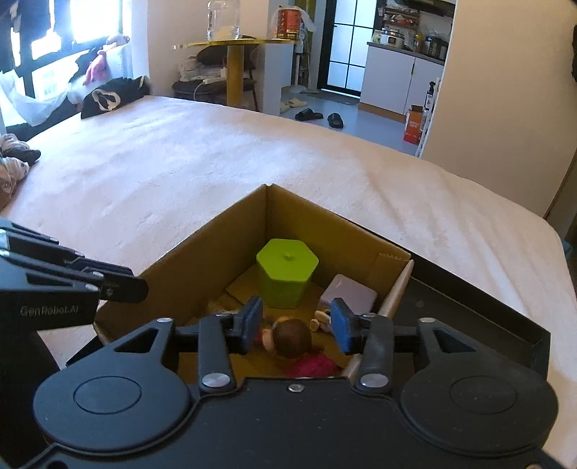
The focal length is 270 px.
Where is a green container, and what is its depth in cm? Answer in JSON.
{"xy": [287, 272], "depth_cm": 23.9}
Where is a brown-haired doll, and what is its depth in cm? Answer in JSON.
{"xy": [290, 339], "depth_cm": 19.7}
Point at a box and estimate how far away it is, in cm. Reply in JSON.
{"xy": [224, 245], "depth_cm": 24.3}
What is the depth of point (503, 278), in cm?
33.2
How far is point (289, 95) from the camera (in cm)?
277.1
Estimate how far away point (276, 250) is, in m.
0.256
